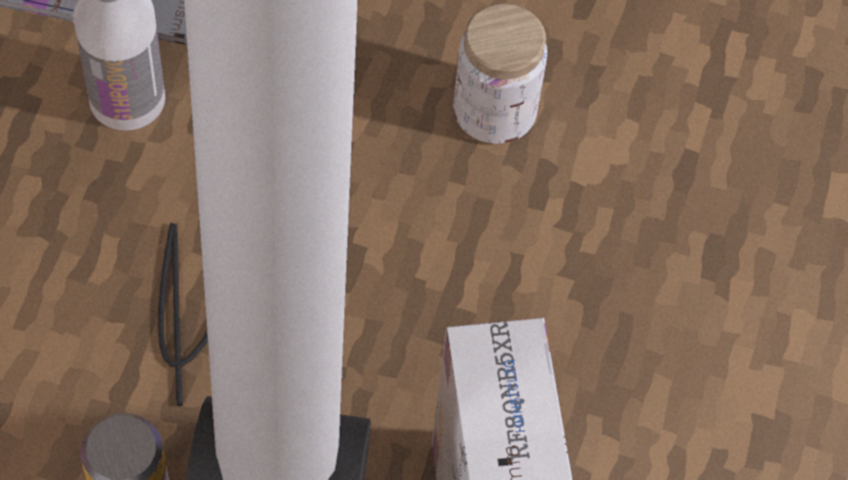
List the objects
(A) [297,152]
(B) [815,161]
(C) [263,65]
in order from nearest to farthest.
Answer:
(C) [263,65]
(A) [297,152]
(B) [815,161]

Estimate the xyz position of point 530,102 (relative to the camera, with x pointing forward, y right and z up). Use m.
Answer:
(1.548, 0.082, 0.105)

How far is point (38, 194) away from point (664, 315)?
0.487 m

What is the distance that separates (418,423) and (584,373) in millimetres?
130

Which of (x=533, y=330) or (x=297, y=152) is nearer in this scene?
(x=297, y=152)

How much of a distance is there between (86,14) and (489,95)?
0.305m

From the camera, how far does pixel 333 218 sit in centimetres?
98.8

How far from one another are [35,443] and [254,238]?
538 mm

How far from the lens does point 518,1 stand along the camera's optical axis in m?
1.655

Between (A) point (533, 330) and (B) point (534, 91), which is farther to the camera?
(B) point (534, 91)

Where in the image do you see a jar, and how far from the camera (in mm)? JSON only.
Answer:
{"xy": [500, 73], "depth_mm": 1500}

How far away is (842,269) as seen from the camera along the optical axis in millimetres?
1551

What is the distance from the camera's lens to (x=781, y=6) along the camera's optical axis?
1.665 metres

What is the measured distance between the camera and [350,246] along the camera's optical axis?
60.67 inches

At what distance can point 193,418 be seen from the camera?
4.817 ft

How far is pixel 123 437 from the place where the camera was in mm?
1315

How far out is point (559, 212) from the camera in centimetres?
156.3

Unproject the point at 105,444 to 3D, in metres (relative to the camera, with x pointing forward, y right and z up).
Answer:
(1.312, -0.207, -0.133)
